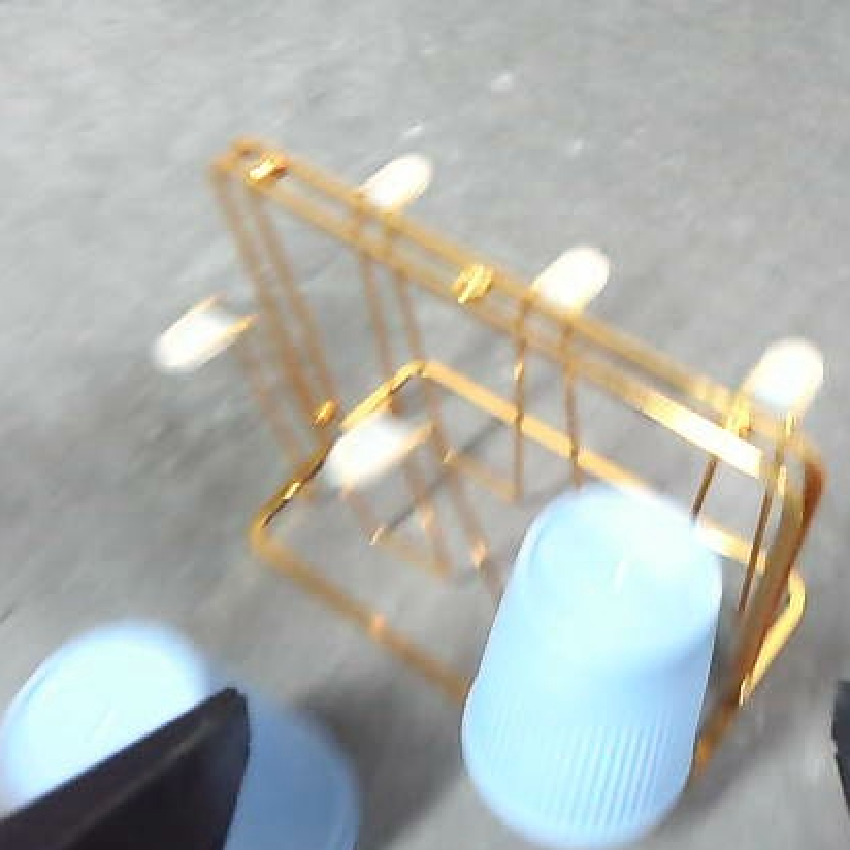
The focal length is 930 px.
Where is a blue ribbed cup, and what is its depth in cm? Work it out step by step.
Pixel: (586, 696)
Endpoints: (488, 646), (703, 694)
Apparent span = sqrt((703 - 488)^2 + (694 - 646)^2) = 220 px
True span: about 6.3 cm
Depth = focal length * true span / apparent span = 930 * 6.3 / 220 = 26.6 cm
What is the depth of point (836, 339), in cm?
46.7
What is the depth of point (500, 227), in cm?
52.7
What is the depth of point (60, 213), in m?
0.559
